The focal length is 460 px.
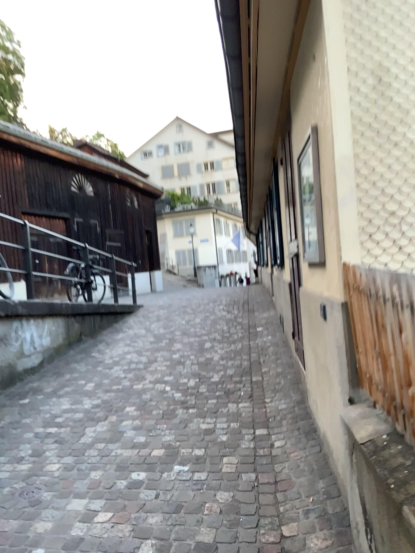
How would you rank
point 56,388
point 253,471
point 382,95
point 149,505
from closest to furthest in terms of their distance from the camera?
point 382,95 → point 149,505 → point 253,471 → point 56,388

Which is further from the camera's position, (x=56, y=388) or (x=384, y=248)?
(x=56, y=388)

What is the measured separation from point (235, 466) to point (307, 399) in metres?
0.95

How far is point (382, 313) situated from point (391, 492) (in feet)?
1.77

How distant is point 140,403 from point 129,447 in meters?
0.84

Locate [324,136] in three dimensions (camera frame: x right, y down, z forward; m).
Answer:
(0.57, -0.65, 2.24)

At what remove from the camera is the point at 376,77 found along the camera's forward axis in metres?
1.97

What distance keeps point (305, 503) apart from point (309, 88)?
7.14 ft

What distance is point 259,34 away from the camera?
2.84 meters

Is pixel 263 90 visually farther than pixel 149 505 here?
Yes

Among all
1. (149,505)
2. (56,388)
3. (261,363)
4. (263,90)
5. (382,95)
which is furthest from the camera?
(261,363)

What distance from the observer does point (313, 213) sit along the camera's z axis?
2658mm

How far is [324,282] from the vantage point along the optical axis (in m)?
2.62

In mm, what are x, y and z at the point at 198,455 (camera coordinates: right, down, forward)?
(-49, 1183, 2955)

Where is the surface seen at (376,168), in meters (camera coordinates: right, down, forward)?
(0.73, -0.44, 1.99)

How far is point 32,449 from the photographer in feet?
10.6

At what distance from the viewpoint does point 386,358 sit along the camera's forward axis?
1568mm

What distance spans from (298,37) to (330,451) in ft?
7.83

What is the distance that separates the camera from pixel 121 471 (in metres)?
2.84

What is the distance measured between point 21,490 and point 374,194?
2.52 m

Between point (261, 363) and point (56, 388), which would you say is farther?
point (261, 363)

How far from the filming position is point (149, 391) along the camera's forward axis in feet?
14.2

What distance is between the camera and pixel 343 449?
189 cm
